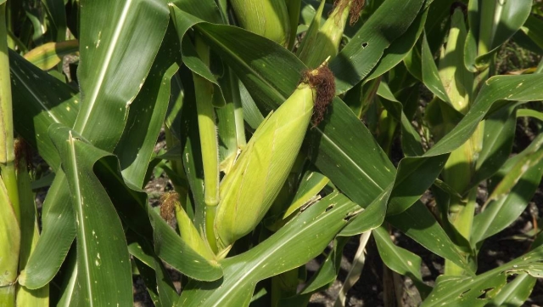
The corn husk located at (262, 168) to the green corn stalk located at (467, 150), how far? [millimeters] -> 447 millimeters
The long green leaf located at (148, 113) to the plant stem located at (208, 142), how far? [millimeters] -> 104 millimeters
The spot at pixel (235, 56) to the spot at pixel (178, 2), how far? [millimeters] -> 101 millimeters
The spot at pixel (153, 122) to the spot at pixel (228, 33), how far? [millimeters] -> 188 millimeters
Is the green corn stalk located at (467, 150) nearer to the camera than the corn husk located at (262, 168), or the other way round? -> the corn husk
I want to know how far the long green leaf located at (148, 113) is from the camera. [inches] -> 50.6 inches
